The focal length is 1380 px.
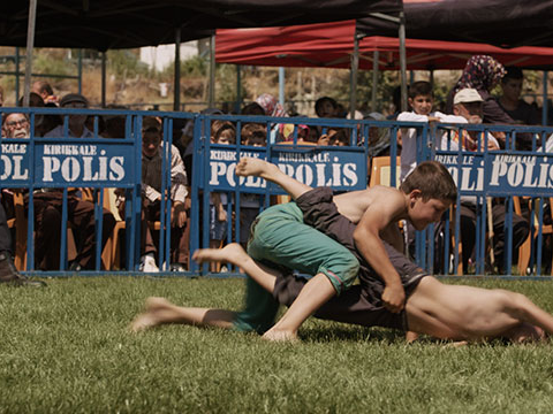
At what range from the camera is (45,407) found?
4.62 meters

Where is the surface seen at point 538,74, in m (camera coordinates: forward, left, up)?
(42.70, -8.17, 4.15)

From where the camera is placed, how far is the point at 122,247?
11398mm

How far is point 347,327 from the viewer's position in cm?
743

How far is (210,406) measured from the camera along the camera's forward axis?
15.4ft

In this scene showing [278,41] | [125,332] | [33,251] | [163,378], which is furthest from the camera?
[278,41]

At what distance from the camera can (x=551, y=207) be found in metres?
11.6

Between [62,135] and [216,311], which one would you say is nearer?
[216,311]

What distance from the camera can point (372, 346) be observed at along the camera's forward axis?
6278 millimetres

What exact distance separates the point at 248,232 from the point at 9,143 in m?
2.00

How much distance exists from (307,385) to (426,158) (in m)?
6.05

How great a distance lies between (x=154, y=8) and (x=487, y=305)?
8.05 meters

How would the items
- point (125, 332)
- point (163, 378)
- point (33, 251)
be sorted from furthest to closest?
point (33, 251), point (125, 332), point (163, 378)

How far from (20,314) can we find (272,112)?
7.70 m

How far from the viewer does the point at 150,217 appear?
11.1 meters

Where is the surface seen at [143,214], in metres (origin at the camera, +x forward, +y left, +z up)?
(10.94, 1.05, -0.06)

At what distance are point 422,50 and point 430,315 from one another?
11.7 metres

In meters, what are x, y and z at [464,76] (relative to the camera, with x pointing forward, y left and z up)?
(13.11, -1.80, 1.25)

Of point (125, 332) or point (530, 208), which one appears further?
point (530, 208)

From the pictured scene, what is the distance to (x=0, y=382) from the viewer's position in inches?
202

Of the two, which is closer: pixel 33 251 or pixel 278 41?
pixel 33 251

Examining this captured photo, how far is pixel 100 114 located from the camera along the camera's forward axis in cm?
1030

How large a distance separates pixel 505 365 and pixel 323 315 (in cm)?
118
